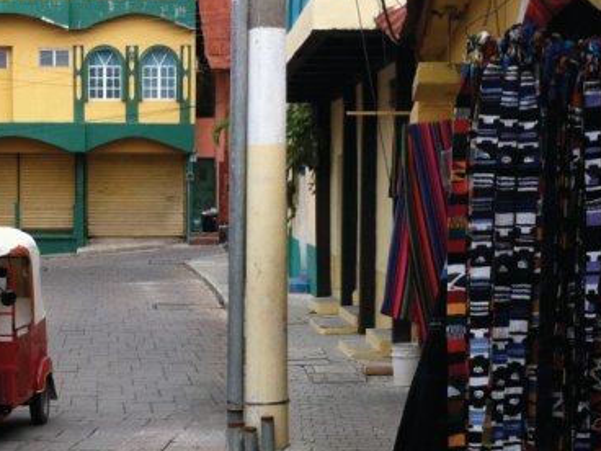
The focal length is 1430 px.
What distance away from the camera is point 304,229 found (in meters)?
28.9

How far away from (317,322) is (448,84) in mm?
14003

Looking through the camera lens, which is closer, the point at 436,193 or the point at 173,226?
the point at 436,193

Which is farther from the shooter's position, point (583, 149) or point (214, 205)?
point (214, 205)

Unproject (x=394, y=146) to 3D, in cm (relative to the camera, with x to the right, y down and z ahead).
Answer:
(103, -87, 1613)

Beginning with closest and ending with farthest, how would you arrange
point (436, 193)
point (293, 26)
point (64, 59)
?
point (436, 193), point (293, 26), point (64, 59)

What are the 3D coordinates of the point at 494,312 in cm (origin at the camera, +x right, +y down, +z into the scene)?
(47, 21, 353)

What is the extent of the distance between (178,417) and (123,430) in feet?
2.79

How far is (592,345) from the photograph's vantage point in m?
3.43

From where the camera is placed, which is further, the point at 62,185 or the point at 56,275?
the point at 62,185

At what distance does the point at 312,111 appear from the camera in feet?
82.9

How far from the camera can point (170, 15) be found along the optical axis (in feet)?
150

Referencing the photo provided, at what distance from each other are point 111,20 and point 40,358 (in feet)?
112

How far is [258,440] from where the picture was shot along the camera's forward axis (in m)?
11.0

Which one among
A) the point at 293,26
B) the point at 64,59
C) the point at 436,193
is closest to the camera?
the point at 436,193

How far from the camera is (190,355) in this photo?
18.3m

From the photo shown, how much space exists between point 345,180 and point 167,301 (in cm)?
652

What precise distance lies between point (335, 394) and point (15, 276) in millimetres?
3850

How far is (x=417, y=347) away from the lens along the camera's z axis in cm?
1436

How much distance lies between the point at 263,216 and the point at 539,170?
7.35 metres

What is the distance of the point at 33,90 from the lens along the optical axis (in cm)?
4567

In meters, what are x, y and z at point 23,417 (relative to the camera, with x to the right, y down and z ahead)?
(-2.60, 1.80, 13.25)

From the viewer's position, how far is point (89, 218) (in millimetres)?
47117
